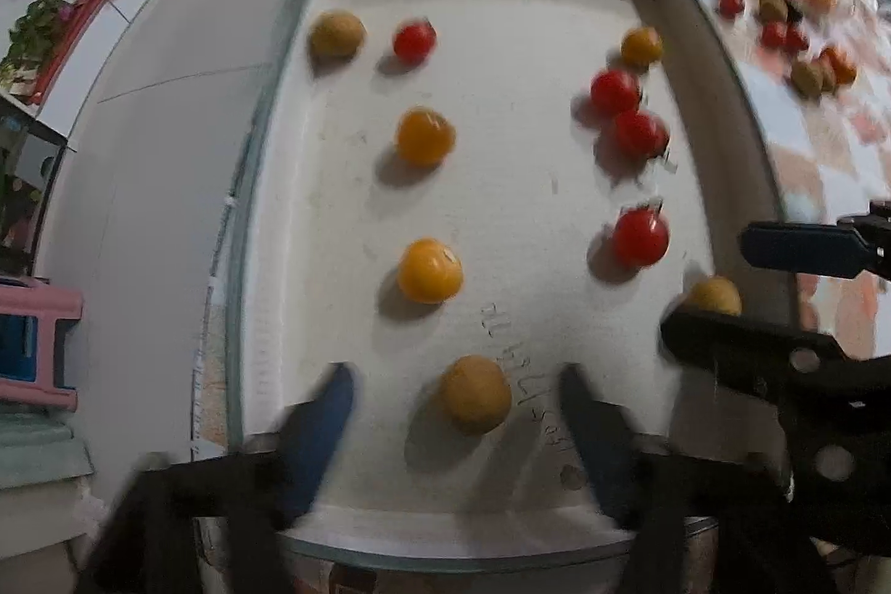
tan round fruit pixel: (475, 393)
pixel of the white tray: (514, 232)
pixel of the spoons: not found
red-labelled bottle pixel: no red-labelled bottle in view
